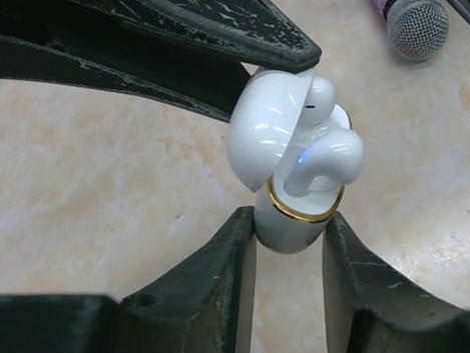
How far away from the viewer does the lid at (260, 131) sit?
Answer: 11.1 centimeters
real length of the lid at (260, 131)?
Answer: 3.3 centimeters
